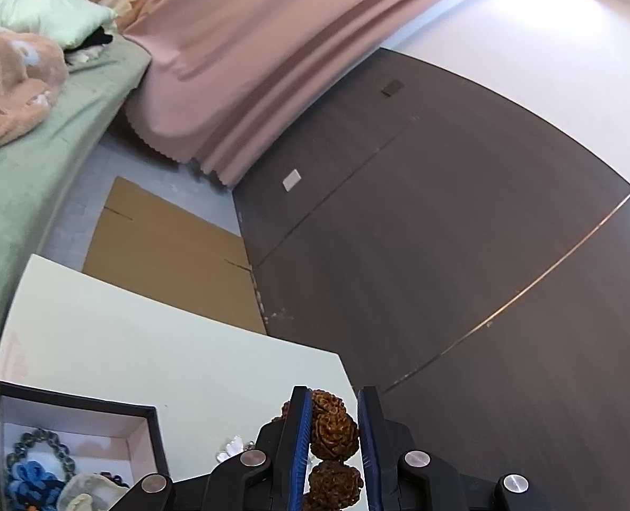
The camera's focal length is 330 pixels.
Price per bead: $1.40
### Estimate the camera's range to the surface at [280, 33]. Answer in a sentence.
The camera is separated from the surface at [280, 33] by 122 centimetres.

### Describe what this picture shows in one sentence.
A gripper holds a string of brown, rough-textured beads over a white table with an open box of accessories, in a room with a bed, a pink curtain and a dark panelled wall.

### Report the depth value at the open black jewelry box located at [80, 419]. Answer in a sentence.
The distance from the camera to the open black jewelry box located at [80, 419] comes out to 14 centimetres.

### Between the dark wall panel located at [489, 260] and the white table located at [202, 350], which is at greater depth? Answer in a sentence.
Of the dark wall panel located at [489, 260] and the white table located at [202, 350], the one farther from the camera is the dark wall panel.

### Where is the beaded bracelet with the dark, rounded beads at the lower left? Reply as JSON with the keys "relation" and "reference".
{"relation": "in", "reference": "open box with black edges"}

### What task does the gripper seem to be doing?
Picking up or putting away jewelry

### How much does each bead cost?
Each bead costs $1.40.

